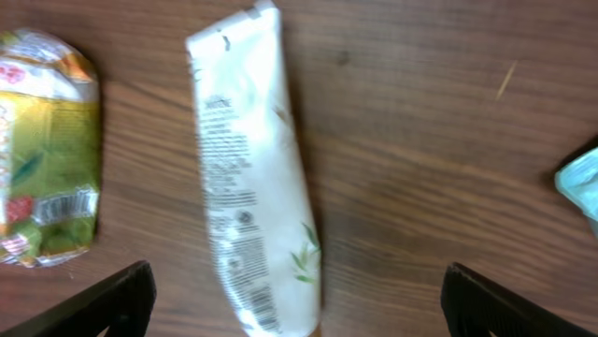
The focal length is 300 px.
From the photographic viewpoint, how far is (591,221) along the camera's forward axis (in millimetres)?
191

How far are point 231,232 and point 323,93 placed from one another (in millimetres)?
100

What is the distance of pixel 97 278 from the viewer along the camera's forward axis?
0.237 metres

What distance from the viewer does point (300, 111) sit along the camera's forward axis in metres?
0.191

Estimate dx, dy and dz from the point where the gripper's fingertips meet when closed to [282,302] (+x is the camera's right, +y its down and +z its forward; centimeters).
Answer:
(-0.8, 4.8, 9.1)

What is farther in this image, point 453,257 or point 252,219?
point 453,257

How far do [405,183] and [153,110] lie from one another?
0.171 metres

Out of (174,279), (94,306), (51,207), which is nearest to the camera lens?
(94,306)

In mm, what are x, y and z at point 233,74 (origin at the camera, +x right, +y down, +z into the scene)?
(-34, -50, 163)

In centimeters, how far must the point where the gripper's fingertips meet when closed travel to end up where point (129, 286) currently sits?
4.7

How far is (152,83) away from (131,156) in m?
0.053

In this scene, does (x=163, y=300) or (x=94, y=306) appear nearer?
(x=94, y=306)

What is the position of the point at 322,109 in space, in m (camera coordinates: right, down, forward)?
(0.017, -0.036, 0.189)

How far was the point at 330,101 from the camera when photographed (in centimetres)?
18.8

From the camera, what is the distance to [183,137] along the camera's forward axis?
201 mm

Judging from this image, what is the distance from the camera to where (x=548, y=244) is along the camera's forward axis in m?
0.198

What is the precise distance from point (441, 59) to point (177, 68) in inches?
6.33

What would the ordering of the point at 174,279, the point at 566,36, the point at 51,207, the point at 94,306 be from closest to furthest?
the point at 94,306
the point at 566,36
the point at 51,207
the point at 174,279

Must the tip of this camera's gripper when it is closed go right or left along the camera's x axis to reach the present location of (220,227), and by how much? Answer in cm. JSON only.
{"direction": "left", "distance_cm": 4.3}

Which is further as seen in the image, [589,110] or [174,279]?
[174,279]

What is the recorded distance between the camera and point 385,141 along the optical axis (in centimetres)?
19.1

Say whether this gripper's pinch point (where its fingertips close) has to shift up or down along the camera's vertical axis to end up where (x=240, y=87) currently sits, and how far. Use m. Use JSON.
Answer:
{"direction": "up", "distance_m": 0.077}

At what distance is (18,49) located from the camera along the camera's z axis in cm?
16.3

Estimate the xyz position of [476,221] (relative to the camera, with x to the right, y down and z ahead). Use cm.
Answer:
(11.9, 3.6, 19.9)

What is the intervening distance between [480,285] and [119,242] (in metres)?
0.237

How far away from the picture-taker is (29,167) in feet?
0.558

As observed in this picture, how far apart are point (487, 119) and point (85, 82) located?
242mm
